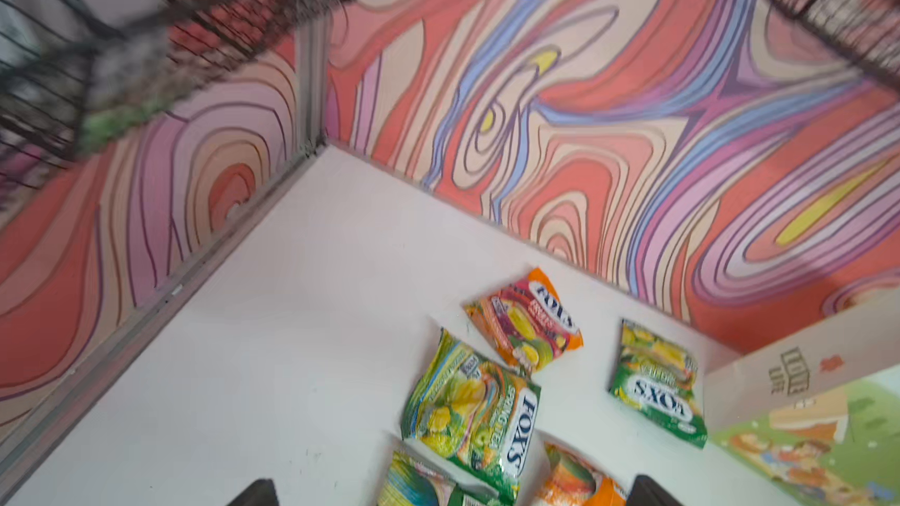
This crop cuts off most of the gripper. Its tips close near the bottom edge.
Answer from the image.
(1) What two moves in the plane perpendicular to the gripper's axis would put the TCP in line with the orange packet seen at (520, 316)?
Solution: right by 11.0 centimeters and down by 14.8 centimeters
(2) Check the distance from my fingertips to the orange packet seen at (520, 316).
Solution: 40.7 centimeters
